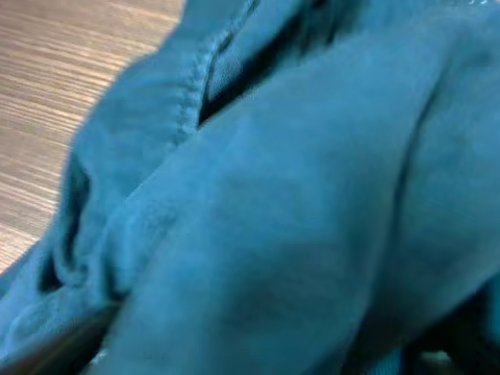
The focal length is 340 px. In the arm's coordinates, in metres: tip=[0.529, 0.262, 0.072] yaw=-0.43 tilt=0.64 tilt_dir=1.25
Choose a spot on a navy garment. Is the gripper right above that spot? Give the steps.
Navy garment: pixel (286, 249)
Where the gripper would land: (286, 282)
Error right in the image ≈ 0.004 m
Error up in the image ≈ 0.016 m
Image right, in the arm's axes = (cos(yaw), sin(yaw)) = (cos(-0.43), sin(-0.43)) = (0.909, -0.417)
Image up, in the arm's axes = (-sin(yaw), cos(yaw)) = (0.417, 0.909)
Move = error right * image right + error up * image up = 0.004 * (0.909, -0.417) + 0.016 * (0.417, 0.909) = (0.010, 0.013) m
Target = tip + move = (0.529, 0.262) + (0.010, 0.013) = (0.539, 0.275) m
Length of the move = sqrt(0.010^2 + 0.013^2) = 0.016 m
Lined up (within 0.02 m)? 0.016 < 0.02, so yes
